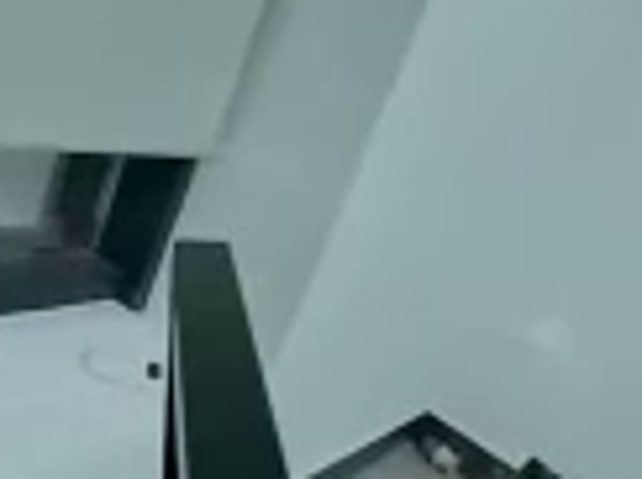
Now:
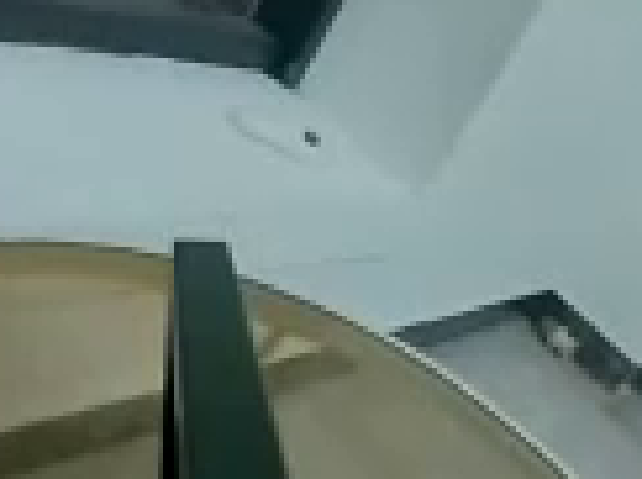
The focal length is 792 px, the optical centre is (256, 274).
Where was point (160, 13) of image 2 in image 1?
[13, 269]
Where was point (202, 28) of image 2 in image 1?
[52, 273]
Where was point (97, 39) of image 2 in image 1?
out of view
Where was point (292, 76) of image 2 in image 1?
[136, 300]
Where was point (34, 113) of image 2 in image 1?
out of view
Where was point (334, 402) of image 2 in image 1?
out of view
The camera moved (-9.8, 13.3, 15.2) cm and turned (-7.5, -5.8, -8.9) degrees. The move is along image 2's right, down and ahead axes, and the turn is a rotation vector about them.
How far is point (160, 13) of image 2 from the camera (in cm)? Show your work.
Same point in image 1: (13, 269)
Lens distortion: too large to triangulate
Depth ≈ 93.1 cm
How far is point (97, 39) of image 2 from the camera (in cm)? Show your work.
Same point in image 1: out of view, so can't triangulate
Depth ≈ 87.3 cm
